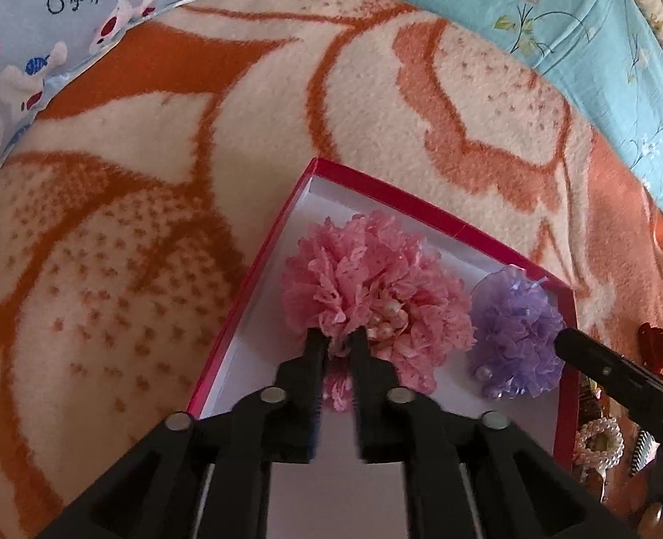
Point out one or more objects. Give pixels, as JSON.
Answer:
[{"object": "teal floral sheet", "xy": [578, 10]}]

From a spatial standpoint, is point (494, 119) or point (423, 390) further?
point (494, 119)

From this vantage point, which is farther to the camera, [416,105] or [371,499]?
[416,105]

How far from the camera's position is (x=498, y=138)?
263 mm

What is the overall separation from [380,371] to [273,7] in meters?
0.347

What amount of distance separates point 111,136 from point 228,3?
21.5 cm

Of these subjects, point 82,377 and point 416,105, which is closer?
point 82,377

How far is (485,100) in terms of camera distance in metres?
0.275

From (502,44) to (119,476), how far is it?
1.583 feet

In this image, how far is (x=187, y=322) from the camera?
0.431 ft

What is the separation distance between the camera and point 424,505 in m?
0.044

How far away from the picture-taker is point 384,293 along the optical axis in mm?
123

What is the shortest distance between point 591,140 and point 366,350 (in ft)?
1.401

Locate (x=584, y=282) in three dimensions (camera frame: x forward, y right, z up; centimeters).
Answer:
(25.7, 27.7, -1.8)

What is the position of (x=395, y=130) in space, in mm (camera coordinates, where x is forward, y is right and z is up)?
(224, 50, 109)

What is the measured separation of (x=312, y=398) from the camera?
79 mm

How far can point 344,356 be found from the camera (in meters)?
0.110

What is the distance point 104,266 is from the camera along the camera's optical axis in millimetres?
126
